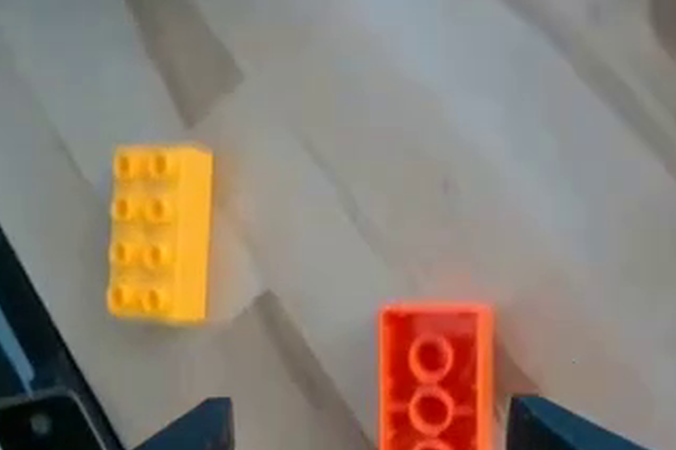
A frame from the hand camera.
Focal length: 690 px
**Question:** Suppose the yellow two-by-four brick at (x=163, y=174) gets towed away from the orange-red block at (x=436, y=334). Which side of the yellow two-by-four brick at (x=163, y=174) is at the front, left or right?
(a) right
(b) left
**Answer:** (b)

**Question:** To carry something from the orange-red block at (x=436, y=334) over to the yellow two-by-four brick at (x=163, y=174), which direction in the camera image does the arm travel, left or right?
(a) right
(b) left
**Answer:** (b)

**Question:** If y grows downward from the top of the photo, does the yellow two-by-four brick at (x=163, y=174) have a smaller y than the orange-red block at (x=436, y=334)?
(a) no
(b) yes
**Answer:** (b)

